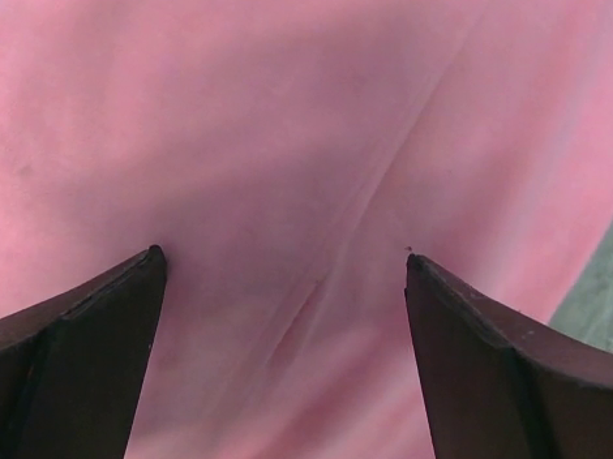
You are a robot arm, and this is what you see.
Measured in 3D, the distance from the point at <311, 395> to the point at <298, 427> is 1.2cm.
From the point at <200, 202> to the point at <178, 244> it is 1.5cm.
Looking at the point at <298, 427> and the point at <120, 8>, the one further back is the point at <298, 427>.
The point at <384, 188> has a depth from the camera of 17.1cm.
